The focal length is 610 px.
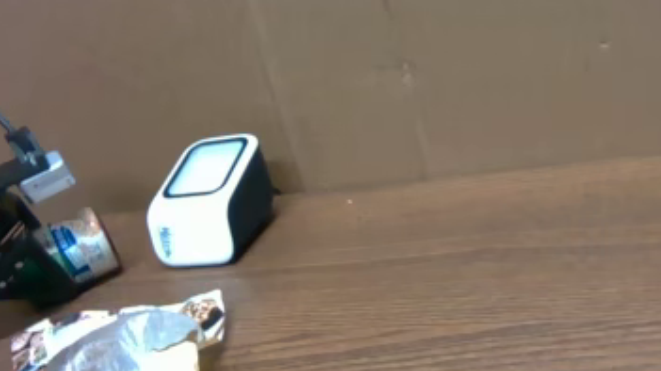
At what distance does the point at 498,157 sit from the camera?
61.6 centimetres

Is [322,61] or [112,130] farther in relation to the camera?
[112,130]

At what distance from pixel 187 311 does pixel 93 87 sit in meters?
0.384

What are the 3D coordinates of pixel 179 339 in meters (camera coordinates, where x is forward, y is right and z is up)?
(0.405, -0.094, -0.098)

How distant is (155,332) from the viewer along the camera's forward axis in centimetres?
42.0

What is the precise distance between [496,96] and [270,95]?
0.245 meters

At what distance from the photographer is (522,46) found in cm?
55.9

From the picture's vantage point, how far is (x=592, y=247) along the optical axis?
44.4 cm

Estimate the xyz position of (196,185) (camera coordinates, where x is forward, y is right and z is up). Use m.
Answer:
(0.613, -0.125, 0.000)

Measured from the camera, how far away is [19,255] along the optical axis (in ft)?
1.848

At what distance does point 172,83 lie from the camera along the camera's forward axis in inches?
28.41

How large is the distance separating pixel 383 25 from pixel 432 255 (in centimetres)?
23.8

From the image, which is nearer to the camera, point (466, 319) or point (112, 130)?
point (466, 319)

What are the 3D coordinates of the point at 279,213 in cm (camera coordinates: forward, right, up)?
(67.6, -5.2, -3.1)

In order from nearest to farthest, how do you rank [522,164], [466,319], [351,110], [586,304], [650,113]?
1. [586,304]
2. [466,319]
3. [650,113]
4. [522,164]
5. [351,110]

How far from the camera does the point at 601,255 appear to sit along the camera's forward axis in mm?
433

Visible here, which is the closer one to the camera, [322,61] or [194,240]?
[194,240]

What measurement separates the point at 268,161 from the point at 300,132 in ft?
0.191

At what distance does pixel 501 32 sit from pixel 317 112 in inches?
8.45

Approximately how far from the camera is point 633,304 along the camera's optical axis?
37.2cm

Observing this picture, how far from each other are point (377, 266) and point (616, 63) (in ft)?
0.949

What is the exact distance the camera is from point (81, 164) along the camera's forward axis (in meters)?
0.826

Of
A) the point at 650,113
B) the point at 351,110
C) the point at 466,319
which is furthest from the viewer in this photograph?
the point at 351,110
